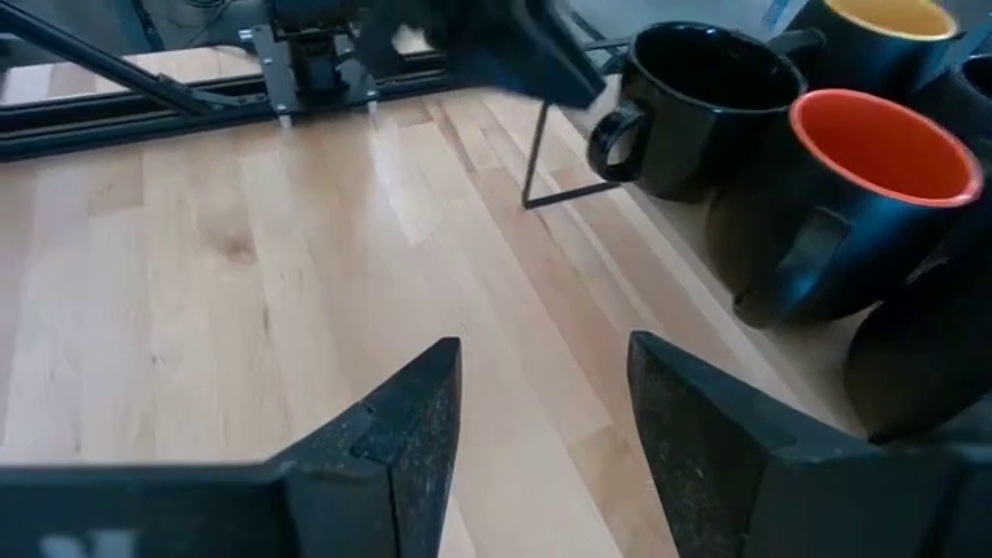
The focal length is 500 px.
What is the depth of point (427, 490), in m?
0.077
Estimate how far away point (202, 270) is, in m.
0.458
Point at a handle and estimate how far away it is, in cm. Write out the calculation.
Pixel: (766, 303)
Edges: (749, 323), (842, 219)
Span in pixels = √((842 − 749)² + (323 − 219)²) = 140 px
True span ≈ 7.1 cm
Distance from the camera = focal length × true span ÷ span in pixels = 500 × 7.1 ÷ 140 = 25.4 cm
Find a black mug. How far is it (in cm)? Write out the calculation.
Pixel: (707, 84)
Edges: (661, 196), (733, 31)
Span in pixels = √((733 − 661)² + (196 − 31)²) = 180 px
True span ≈ 12.0 cm
Distance from the camera = focal length × true span ÷ span in pixels = 500 × 12.0 ÷ 180 = 33.3 cm
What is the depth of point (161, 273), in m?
0.451
